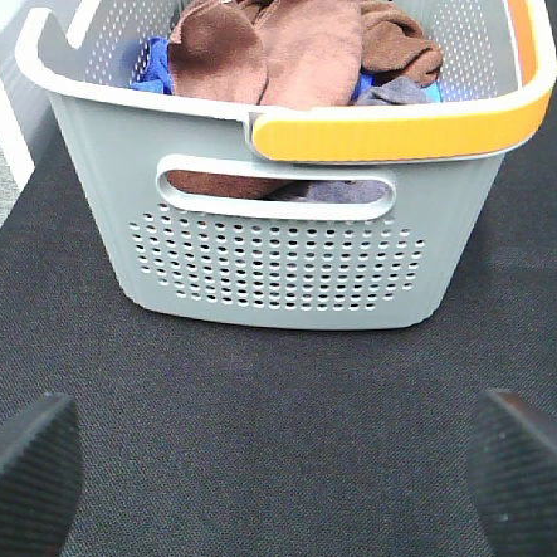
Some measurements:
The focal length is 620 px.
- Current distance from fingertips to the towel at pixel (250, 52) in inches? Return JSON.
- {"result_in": 15.6}
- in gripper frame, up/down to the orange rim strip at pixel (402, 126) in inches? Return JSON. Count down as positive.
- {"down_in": -1.4}
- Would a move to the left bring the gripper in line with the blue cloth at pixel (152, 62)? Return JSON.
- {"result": true}
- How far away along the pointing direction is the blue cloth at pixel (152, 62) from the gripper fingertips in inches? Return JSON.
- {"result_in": 16.8}
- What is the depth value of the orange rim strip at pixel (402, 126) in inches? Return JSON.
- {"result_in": 10.7}
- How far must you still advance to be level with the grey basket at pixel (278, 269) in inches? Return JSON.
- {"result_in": 9.7}
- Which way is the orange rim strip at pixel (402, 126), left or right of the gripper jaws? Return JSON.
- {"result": "right"}
